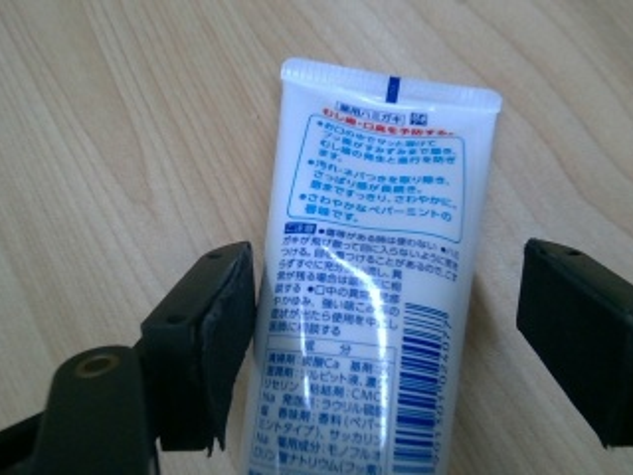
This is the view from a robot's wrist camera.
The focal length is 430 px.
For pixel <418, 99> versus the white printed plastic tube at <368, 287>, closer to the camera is the white printed plastic tube at <368, 287>.
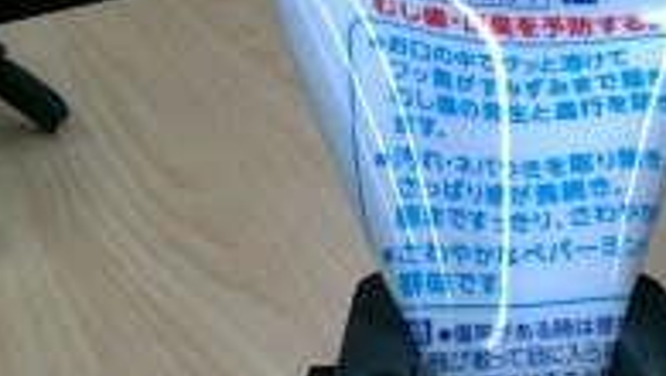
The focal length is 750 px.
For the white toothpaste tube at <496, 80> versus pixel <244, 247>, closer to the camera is the white toothpaste tube at <496, 80>.
